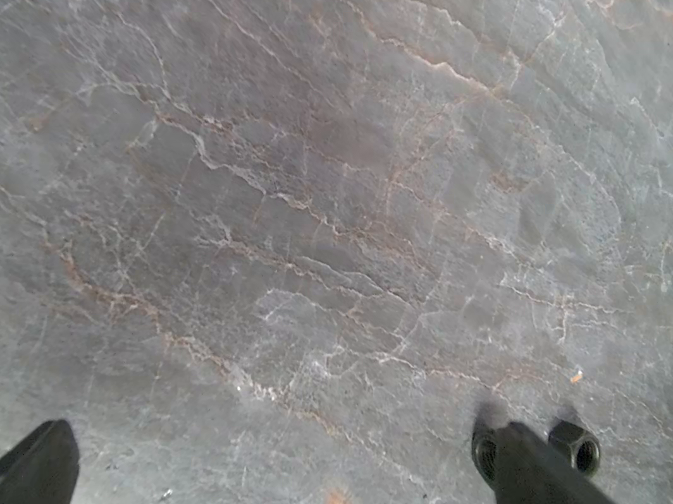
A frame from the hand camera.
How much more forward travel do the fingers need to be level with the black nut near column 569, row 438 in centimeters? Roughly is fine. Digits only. 7
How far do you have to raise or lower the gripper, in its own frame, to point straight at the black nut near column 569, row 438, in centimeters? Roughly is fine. 9 down
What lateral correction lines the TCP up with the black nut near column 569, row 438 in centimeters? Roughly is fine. 14 right
